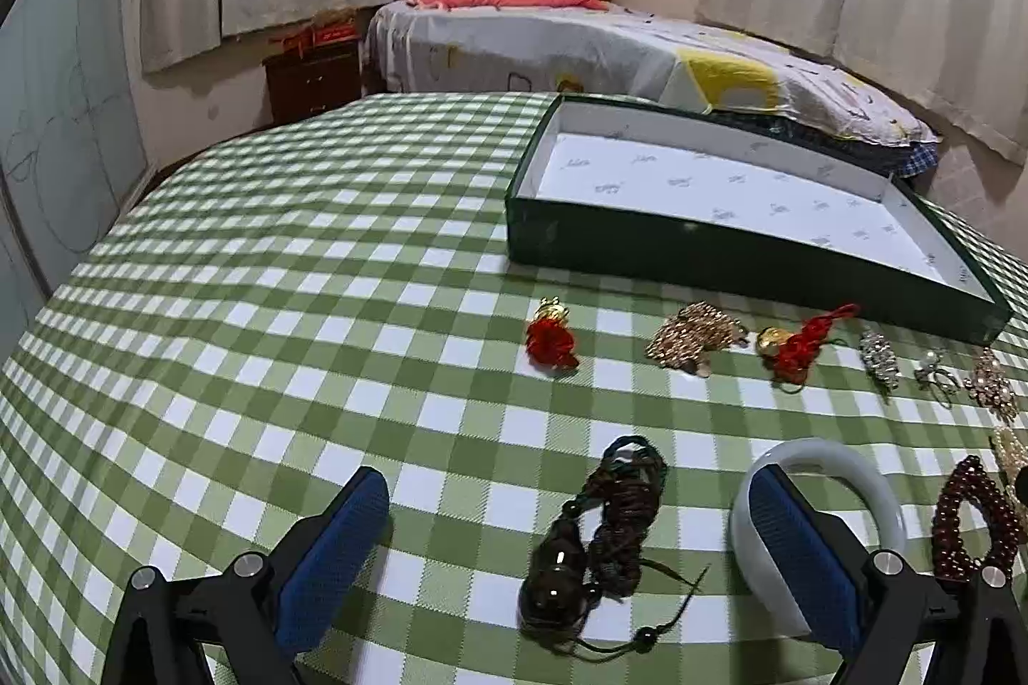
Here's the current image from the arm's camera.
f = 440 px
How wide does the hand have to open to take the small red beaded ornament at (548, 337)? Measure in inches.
around 0.6 inches

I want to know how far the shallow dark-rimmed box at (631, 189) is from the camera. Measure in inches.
around 10.9 inches

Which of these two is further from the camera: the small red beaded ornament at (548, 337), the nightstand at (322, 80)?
the nightstand

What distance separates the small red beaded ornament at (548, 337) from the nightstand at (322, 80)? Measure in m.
around 2.141 metres

